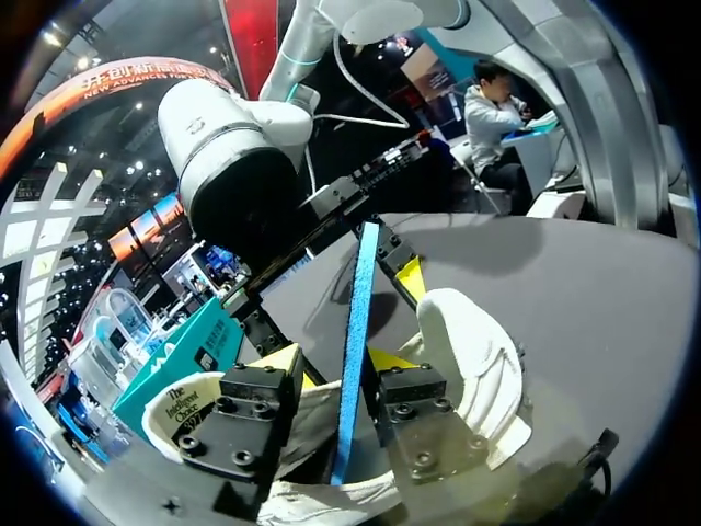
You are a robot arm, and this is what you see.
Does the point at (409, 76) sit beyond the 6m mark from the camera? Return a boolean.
False

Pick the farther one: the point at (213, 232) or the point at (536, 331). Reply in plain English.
That's the point at (536, 331).

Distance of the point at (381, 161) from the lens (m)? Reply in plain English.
The depth is 2.40m.

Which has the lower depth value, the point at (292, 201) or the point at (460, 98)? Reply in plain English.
Going with the point at (292, 201).

